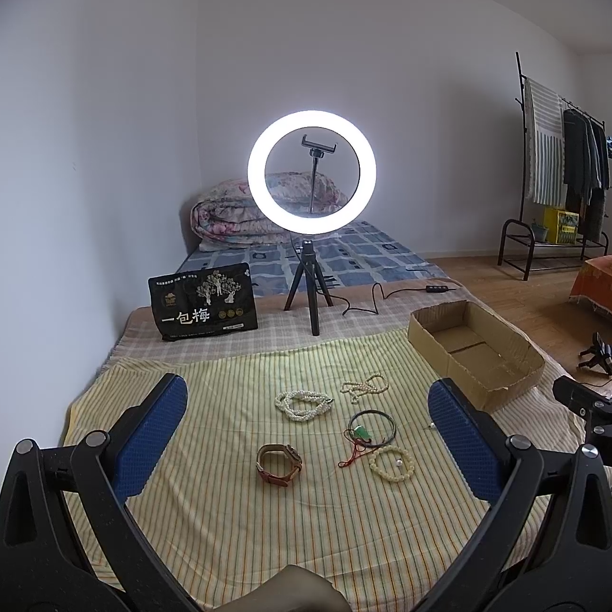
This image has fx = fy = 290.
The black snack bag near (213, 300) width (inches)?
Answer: 5.8
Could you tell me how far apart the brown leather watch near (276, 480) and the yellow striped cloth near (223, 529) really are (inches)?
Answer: 3.7
